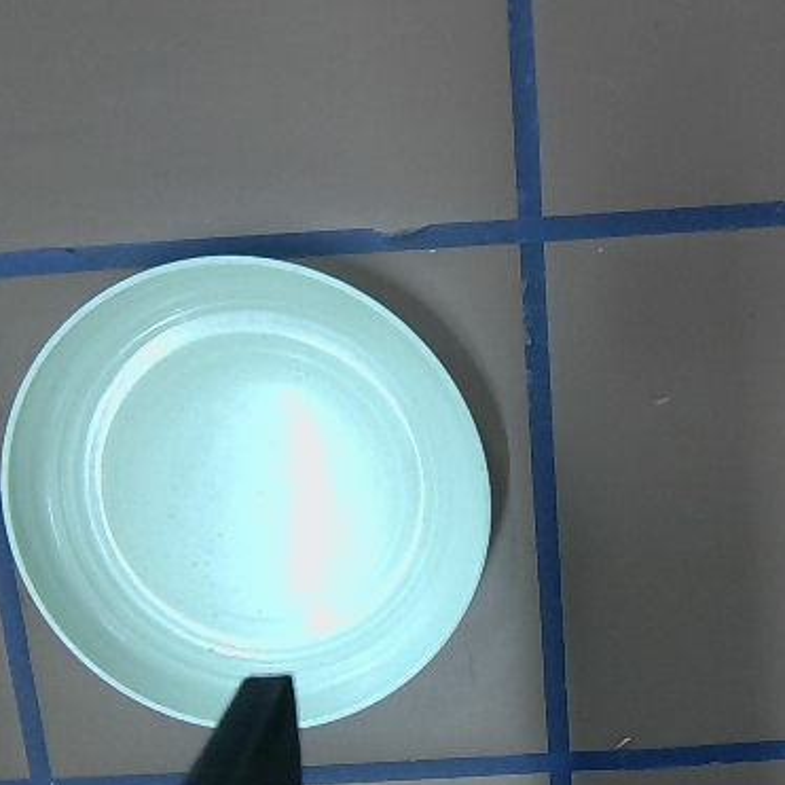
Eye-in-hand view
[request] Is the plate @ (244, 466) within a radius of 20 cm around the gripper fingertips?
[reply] no
